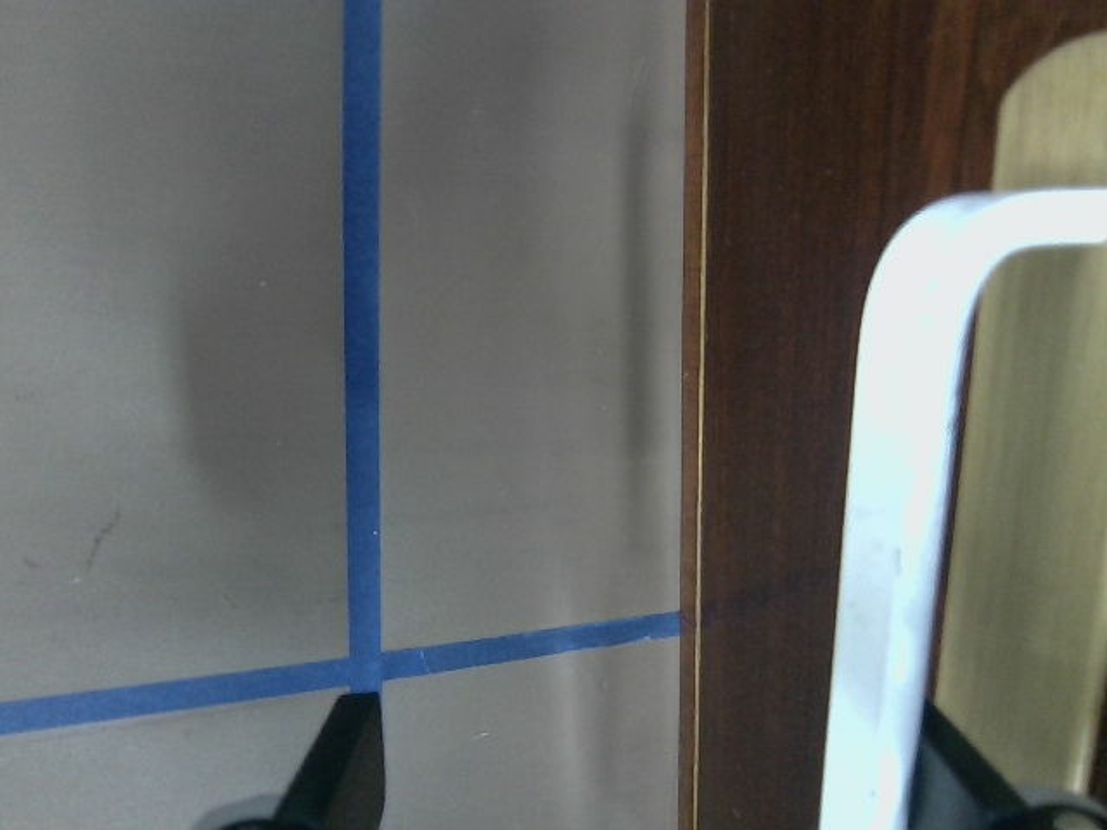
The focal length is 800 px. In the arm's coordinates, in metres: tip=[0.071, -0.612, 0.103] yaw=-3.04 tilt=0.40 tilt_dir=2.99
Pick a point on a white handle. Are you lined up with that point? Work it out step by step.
White handle: pixel (891, 521)
Where the gripper would land: (475, 538)
Gap right in the picture ≈ 0.026 m
Gap up in the picture ≈ 0.048 m
Picture right, in the arm's axes = (cos(yaw), sin(yaw)) = (cos(-3.04), sin(-3.04)) = (-0.995, -0.101)
Picture up, in the arm's axes = (-sin(yaw), cos(yaw)) = (0.101, -0.995)
Move = gap right × picture right + gap up × picture up = 0.026 × (-0.995, -0.101) + 0.048 × (0.101, -0.995) = (-0.021, -0.050) m
Goal = tip + move = (0.071, -0.612) + (-0.021, -0.050) = (0.050, -0.662) m
Length of the move = √((-0.021)² + (-0.050)²) = 0.054 m
Lined up (within 0.02 m)? 0.054 ≥ 0.02, so no
